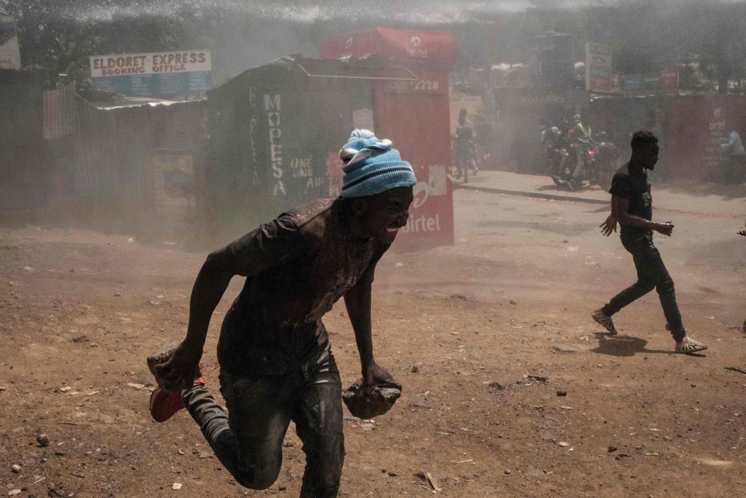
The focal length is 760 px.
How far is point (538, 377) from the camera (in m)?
5.15
